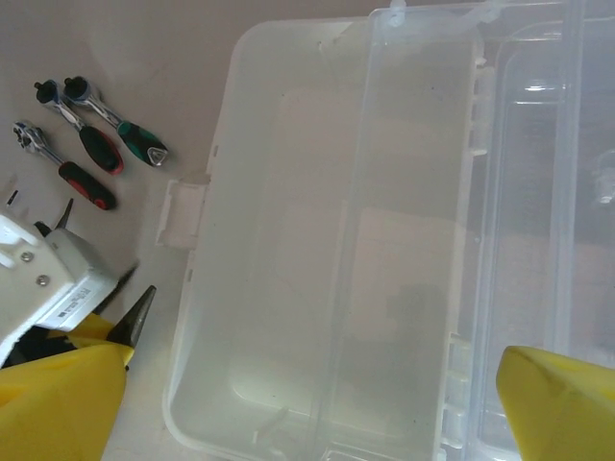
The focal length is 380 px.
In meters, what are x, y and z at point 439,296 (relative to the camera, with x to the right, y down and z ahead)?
(0.090, 0.044, 0.253)

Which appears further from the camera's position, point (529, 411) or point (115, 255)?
point (115, 255)

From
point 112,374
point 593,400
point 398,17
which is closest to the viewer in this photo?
point 593,400

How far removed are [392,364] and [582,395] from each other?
19.5 centimetres

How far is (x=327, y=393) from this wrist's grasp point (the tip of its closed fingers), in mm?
184

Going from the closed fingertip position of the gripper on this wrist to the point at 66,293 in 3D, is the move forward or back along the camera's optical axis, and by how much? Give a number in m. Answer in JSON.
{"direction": "forward", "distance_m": 0.094}

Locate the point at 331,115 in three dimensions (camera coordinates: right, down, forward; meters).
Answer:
(0.020, -0.091, 0.299)

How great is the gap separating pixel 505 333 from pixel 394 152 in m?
0.144

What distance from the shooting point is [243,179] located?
274 millimetres

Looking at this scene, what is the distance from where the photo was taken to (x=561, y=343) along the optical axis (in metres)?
0.230

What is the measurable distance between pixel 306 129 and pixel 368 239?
0.339 ft

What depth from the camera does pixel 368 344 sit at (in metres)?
0.259

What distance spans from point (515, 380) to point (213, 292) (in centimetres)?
19.0

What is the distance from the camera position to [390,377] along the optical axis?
25.1cm

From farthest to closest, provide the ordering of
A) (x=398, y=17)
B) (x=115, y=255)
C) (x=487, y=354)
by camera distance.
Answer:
1. (x=115, y=255)
2. (x=487, y=354)
3. (x=398, y=17)

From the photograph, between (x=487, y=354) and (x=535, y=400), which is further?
(x=487, y=354)

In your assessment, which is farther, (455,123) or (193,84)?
(193,84)

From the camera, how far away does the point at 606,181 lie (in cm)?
23.9

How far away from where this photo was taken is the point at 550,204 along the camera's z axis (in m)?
0.246

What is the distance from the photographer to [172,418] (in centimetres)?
21.1

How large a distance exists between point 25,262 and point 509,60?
328 mm

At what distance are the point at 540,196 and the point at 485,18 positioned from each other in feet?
0.387

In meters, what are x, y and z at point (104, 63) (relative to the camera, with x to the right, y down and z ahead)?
(-0.206, -0.171, 0.383)

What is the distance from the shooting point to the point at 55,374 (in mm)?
75

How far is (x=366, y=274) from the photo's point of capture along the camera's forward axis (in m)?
0.268

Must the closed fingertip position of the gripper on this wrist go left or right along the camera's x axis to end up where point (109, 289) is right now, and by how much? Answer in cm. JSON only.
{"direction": "left", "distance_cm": 11.3}

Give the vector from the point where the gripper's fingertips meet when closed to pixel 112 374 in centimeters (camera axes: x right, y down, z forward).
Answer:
(-4.8, 0.1, -0.3)
